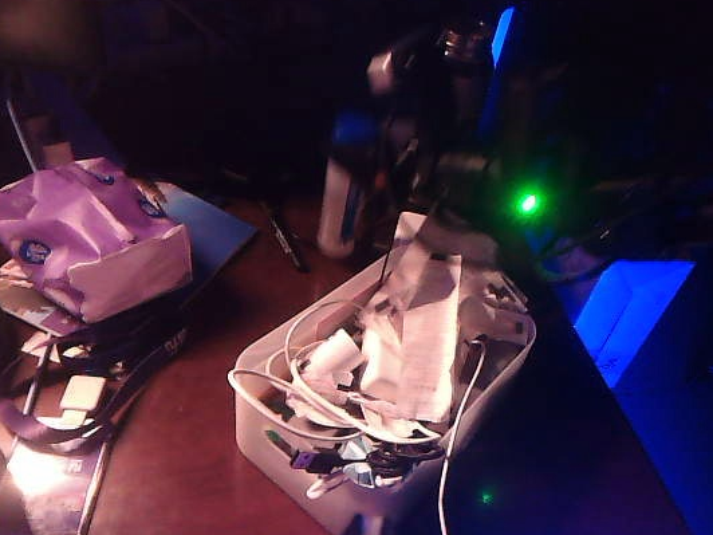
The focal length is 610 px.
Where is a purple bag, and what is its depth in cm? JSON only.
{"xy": [94, 246], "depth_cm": 47.7}
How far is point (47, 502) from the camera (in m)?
0.413
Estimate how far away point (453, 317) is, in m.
0.489
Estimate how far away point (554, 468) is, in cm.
51.7
